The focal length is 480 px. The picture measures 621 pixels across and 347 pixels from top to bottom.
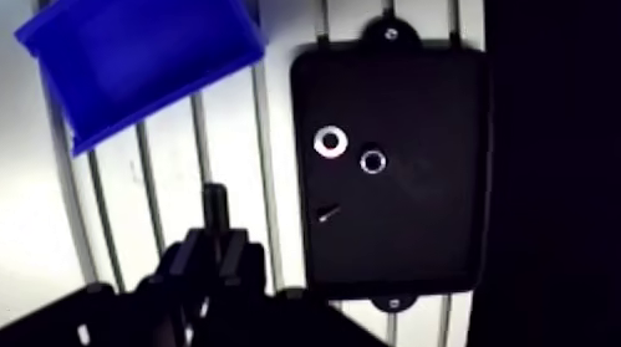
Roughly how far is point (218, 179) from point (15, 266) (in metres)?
0.237

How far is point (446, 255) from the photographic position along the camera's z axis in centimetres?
38.8

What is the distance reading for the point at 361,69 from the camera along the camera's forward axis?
344mm

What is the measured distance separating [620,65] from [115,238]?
4.852 ft

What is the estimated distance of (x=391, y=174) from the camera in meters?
0.368

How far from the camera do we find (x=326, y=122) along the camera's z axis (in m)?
0.357

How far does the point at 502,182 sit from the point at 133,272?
3.907ft

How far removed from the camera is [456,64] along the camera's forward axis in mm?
336

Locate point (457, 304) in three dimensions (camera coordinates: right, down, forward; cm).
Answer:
(13.4, 11.8, 40.9)

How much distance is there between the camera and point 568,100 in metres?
1.274

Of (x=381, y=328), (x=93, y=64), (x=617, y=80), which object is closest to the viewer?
(x=93, y=64)

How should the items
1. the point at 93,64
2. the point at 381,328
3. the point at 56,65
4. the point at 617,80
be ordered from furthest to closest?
the point at 617,80, the point at 381,328, the point at 93,64, the point at 56,65

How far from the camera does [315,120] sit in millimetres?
357

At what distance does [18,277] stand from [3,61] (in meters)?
0.215

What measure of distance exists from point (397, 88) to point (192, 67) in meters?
0.155

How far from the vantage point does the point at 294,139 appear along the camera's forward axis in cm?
35.7

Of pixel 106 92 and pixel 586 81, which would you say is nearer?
pixel 106 92

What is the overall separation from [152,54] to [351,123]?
163 mm

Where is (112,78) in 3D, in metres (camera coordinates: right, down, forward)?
(-0.159, -0.078, 0.356)

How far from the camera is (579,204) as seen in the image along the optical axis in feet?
4.515

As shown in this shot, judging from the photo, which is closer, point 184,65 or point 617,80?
point 184,65

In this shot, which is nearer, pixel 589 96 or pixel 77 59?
pixel 77 59

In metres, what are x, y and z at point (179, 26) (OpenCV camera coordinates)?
(-0.099, -0.113, 0.342)
